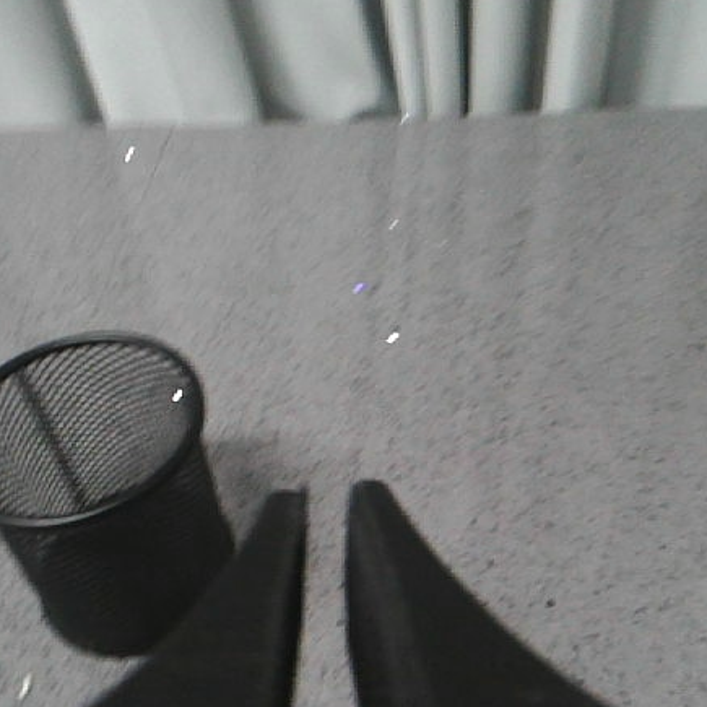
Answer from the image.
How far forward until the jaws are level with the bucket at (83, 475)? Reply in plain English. Roughly 207 mm ahead of the tips.
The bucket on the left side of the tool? Yes
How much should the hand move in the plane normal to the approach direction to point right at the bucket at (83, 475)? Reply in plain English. Go 105 mm to the left and 111 mm down.
